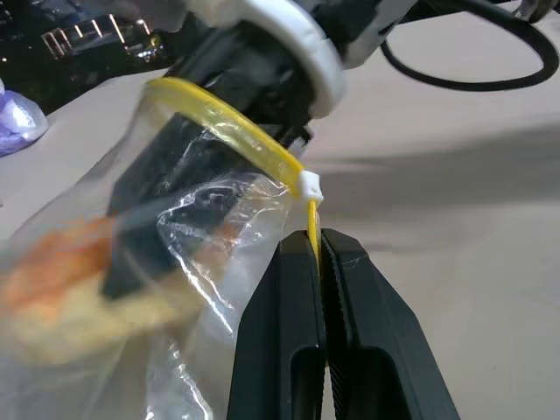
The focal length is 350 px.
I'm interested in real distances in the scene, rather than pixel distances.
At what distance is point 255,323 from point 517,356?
0.361ft

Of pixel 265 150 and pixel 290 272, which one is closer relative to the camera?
pixel 290 272

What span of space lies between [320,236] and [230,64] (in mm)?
68

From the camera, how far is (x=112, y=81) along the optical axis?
0.702 meters

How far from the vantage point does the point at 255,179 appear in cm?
11.1

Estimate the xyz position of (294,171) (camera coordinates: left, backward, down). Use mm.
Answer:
(-4, -108, -13)

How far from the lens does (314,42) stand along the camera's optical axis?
0.116 metres

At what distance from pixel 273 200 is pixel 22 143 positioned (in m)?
0.512

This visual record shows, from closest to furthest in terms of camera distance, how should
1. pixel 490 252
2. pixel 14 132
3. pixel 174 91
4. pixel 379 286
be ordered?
pixel 379 286
pixel 174 91
pixel 490 252
pixel 14 132

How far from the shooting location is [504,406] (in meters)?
0.112

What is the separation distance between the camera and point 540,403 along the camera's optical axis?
4.34 inches

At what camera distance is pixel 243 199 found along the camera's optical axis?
0.368ft

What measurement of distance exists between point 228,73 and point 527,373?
145mm

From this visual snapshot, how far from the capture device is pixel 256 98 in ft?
0.396

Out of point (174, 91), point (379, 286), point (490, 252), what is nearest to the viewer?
point (379, 286)

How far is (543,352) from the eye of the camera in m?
0.122

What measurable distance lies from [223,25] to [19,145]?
0.491 m

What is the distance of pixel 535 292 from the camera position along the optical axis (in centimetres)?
14.0

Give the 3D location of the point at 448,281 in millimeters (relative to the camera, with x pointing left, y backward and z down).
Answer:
(-74, -153, 30)

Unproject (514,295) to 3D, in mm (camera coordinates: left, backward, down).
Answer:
(-96, -141, 33)

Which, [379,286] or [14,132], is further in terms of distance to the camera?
[14,132]

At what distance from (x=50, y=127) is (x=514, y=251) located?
0.618 m

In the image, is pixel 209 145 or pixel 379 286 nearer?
pixel 379 286
